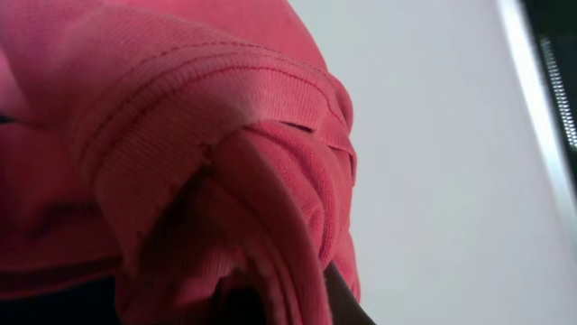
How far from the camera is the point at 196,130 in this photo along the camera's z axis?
76mm

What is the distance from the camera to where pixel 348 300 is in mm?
64

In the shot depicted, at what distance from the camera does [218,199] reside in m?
0.08

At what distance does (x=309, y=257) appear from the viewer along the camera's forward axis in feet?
0.24

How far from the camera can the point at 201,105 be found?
0.08 meters

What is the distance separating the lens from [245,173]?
0.08 m

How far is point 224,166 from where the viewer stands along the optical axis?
76 millimetres

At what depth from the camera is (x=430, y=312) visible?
0.703ft

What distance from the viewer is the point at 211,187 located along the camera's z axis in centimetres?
7.8
